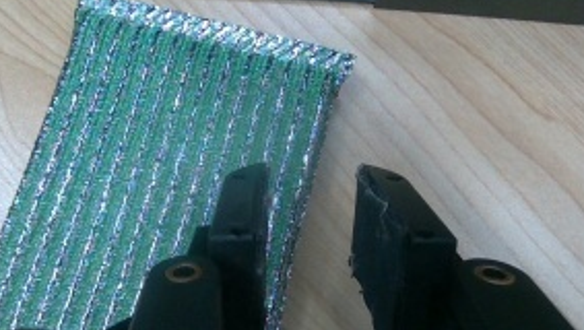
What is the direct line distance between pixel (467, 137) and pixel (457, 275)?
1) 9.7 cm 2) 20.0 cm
1

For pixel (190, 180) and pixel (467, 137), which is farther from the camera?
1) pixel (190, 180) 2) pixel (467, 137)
2

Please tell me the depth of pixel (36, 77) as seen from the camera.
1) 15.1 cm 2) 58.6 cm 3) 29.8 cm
1

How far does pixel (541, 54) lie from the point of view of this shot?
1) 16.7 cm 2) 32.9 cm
1

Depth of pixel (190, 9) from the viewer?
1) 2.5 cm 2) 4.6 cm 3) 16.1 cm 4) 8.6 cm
3

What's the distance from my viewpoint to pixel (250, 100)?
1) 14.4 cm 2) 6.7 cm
1

